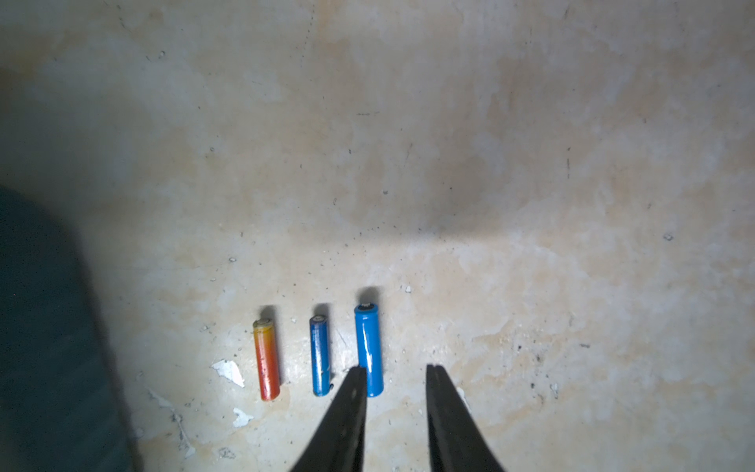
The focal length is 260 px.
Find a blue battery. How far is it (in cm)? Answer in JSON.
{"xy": [365, 312], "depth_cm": 14.7}
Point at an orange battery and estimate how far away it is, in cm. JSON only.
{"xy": [266, 346], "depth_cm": 14.5}
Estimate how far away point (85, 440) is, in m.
0.123
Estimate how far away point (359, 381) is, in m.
0.084
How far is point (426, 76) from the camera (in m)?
0.147
